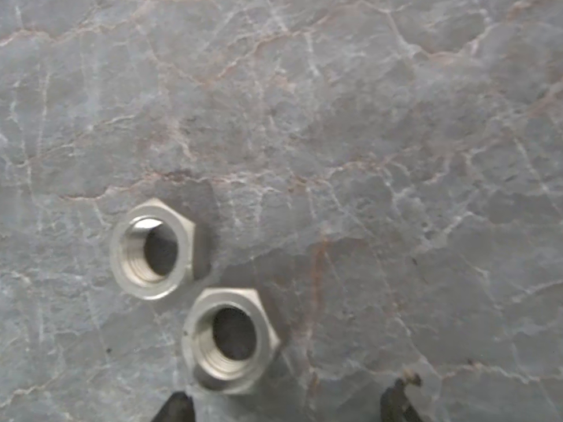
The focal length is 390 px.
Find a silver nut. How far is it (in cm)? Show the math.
Location: (230, 334)
Opposite edges: (182, 340), (280, 340)
Apparent size = 280 - 182 = 98 px
True size: about 2.6 cm
Depth = focal length * true size / apparent size = 390 * 2.6 / 98 = 10.3 cm
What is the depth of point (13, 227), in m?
0.129
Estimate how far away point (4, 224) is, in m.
0.130
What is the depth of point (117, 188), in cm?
12.3
